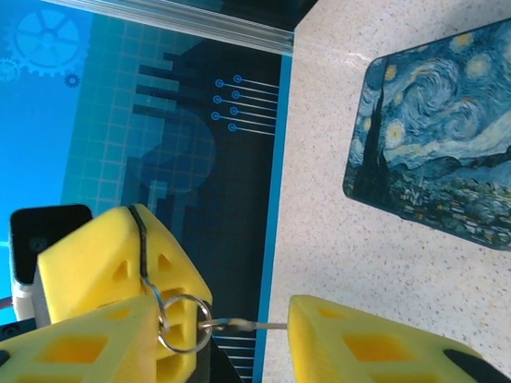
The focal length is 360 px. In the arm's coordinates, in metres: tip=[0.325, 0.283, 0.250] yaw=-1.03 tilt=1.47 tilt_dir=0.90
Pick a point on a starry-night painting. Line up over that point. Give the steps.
Starry-night painting: at (430, 161)
Where the gripper would land: right of the image
Offset right in the image ≈ -0.041 m
Offset up in the image ≈ 0.137 m
Image right, in the arm's axes = (cos(yaw), sin(yaw)) = (cos(-1.03), sin(-1.03)) = (0.515, -0.857)
Image up, in the arm's axes = (-sin(yaw), cos(yaw)) = (0.857, 0.515)
Move = offset right * image right + offset up * image up = -0.041 * (0.515, -0.857) + 0.137 * (0.857, 0.515) = (0.096, 0.106) m
Goal = tip + move = (0.325, 0.283) + (0.096, 0.106) = (0.421, 0.389) m
Distance to move = sqrt(0.096^2 + 0.106^2) = 0.143 m
Lined up before the move (within 0.02 m)? 0.143 >= 0.02, so no
